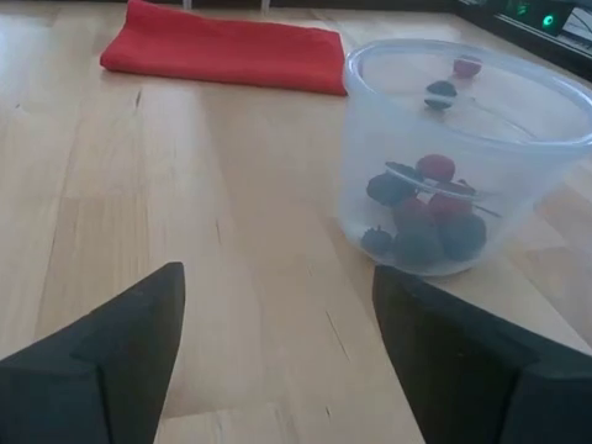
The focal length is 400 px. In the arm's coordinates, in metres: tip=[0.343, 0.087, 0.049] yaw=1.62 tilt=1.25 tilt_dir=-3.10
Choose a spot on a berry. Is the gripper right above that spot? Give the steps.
Berry: at (434, 165)
Spot straight below the gripper: (269, 408)
Gap right in the image ≈ 0.063 m
Gap up in the image ≈ 0.065 m
Image right, in the arm's axes = (cos(yaw), sin(yaw)) = (cos(1.62), sin(1.62)) = (-0.049, 0.999)
Image up, in the arm's axes = (-sin(yaw), cos(yaw)) = (-0.999, -0.049)
Move = gap right × image right + gap up × image up = 0.063 × (-0.049, 0.999) + 0.065 × (-0.999, -0.049) = (-0.068, 0.060) m
Target = tip + move = (0.343, 0.087) + (-0.068, 0.060) = (0.275, 0.147) m
Length of the move = √((-0.068)² + 0.060²) = 0.091 m
Lined up (within 0.02 m)? 0.091 ≥ 0.02, so no
